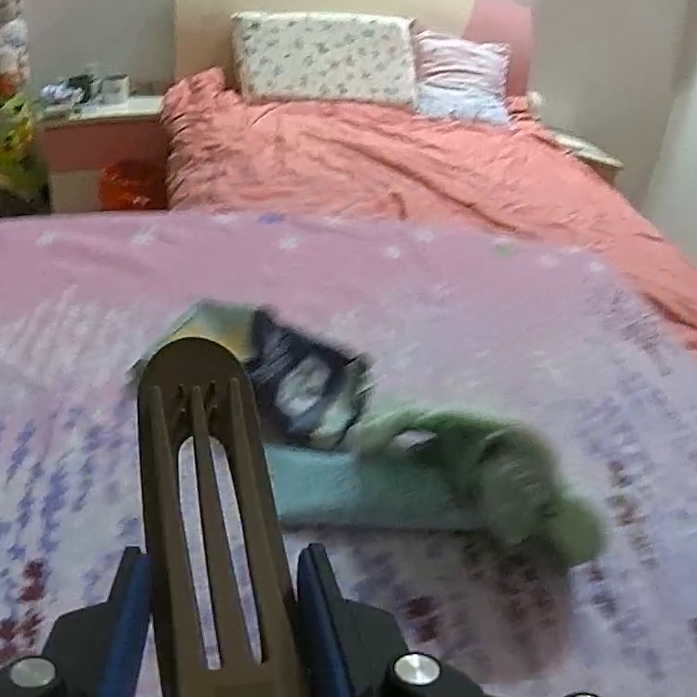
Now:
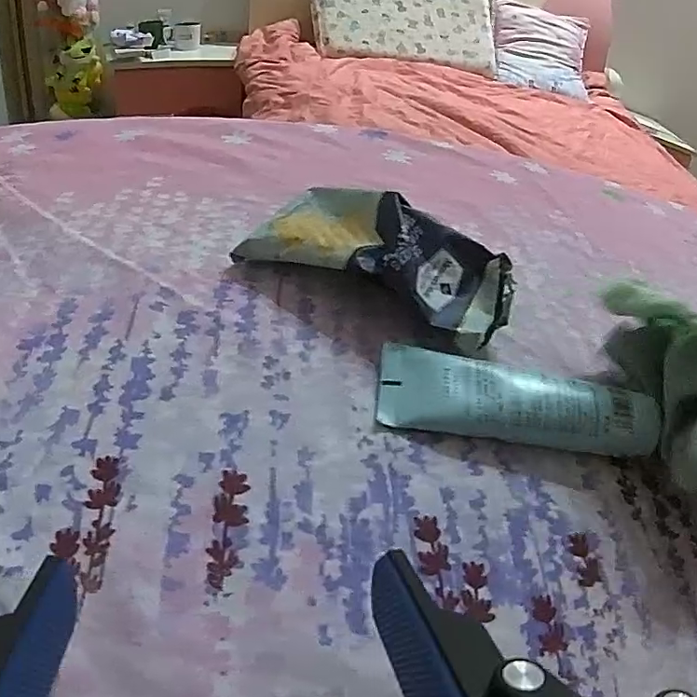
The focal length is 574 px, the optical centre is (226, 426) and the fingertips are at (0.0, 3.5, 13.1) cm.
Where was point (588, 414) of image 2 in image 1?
[428, 495]
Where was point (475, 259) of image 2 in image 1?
[337, 362]
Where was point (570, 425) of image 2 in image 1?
[412, 506]
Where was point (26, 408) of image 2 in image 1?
out of view
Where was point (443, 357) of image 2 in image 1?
[302, 457]
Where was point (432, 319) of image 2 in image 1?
[291, 426]
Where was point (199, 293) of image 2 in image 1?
[104, 410]
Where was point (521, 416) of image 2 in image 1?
[368, 504]
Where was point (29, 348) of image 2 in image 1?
out of view
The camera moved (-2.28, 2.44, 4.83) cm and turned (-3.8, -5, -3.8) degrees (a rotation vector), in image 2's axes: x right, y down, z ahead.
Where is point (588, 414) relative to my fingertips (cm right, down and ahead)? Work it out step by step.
Same point in image 1: (428, 495)
Lens distortion: too large to triangulate
Estimated depth ≈ 16.6 cm
Right of the camera ≈ 12.2 cm
Down from the camera ≈ -0.4 cm
Offset = (right, down, depth) - fingertips = (12.2, -0.4, 16.6) - (0.0, 3.5, 13.1) = (12.2, -3.9, 3.5) cm
Between the fingers? no
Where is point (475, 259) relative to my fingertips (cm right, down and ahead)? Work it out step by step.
Same point in image 1: (337, 362)
Lens distortion: too large to triangulate
Estimated depth ≈ 21.0 cm
Right of the camera ≈ 10.1 cm
Down from the camera ≈ -6.7 cm
Offset = (right, down, depth) - fingertips = (10.1, -6.7, 21.0) - (0.0, 3.5, 13.1) = (10.1, -10.2, 7.9) cm
Between the fingers? no
